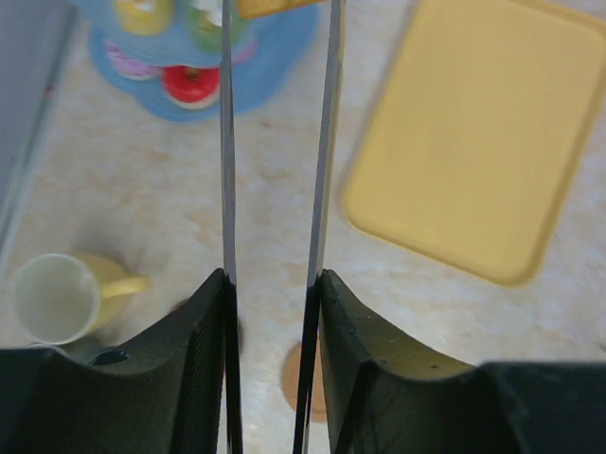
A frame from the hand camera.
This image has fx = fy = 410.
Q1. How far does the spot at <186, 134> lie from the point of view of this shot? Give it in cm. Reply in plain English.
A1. It's about 45.6 cm away.

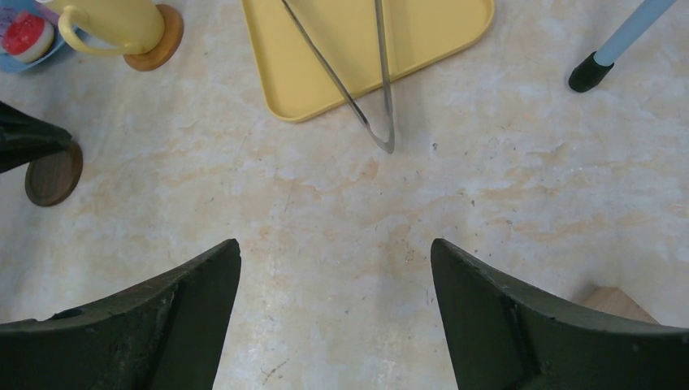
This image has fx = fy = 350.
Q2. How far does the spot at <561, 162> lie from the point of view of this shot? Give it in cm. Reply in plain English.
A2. It's about 25.9 cm away.

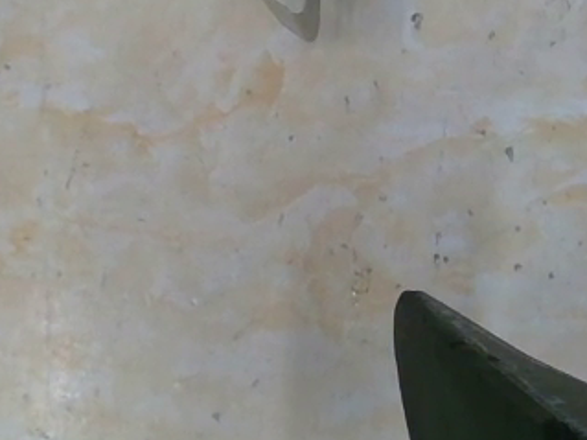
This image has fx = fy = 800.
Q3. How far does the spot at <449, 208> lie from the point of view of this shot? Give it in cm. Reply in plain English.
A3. It's about 27.0 cm away.

